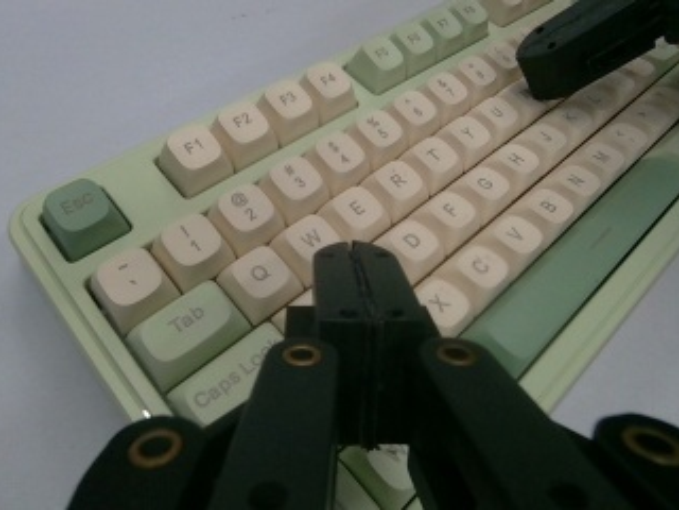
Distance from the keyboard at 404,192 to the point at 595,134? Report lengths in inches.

It comes to 3.7 inches.

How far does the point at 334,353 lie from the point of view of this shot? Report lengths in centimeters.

I'd say 7.0 centimeters.

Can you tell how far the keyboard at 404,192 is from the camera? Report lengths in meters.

Roughly 0.151 meters.

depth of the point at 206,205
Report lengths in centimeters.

About 14.0 centimeters from the camera.

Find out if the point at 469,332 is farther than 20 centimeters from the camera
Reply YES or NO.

NO

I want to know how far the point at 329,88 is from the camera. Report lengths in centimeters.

16.5 centimeters, roughly.

